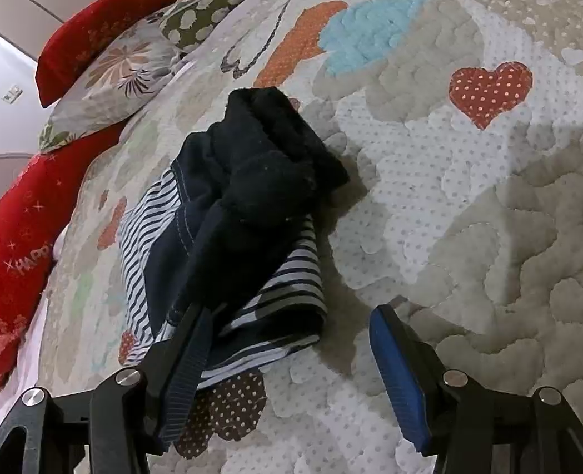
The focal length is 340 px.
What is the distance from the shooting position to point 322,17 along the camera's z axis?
10.41 inches

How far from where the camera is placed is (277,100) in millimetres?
163

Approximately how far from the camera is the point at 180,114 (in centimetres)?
44.0

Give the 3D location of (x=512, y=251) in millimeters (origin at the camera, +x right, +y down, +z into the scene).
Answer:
(79, 6, 104)

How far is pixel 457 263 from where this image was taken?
11.6cm

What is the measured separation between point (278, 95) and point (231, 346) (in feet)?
0.406

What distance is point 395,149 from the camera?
158 millimetres

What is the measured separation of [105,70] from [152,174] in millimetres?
493

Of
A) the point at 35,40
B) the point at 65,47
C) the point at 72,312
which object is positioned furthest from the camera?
the point at 35,40

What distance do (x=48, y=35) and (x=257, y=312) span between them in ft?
8.765

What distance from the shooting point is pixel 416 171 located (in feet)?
0.476

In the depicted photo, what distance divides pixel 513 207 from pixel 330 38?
206 mm

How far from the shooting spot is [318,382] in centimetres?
13.2

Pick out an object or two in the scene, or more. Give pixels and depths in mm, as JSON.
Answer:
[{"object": "pants", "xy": [239, 216], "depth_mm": 139}]

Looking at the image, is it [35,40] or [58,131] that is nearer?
[58,131]

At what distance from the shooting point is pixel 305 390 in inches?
5.28

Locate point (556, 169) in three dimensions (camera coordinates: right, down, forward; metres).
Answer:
(0.102, -0.025, 0.101)

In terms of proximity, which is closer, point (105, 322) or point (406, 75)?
point (406, 75)
